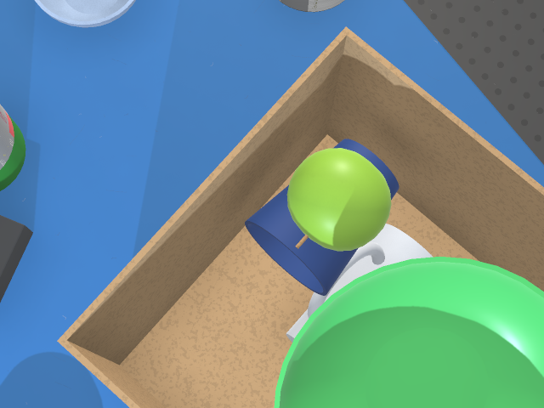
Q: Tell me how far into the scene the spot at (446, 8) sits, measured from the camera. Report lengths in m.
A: Roughly 1.896 m.
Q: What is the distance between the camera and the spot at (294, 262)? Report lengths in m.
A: Roughly 0.748 m.
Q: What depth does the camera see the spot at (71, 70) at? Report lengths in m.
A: Roughly 0.868 m.
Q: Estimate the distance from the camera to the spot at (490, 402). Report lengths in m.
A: Roughly 0.648 m.
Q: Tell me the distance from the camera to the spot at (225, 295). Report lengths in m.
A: Roughly 0.824 m.
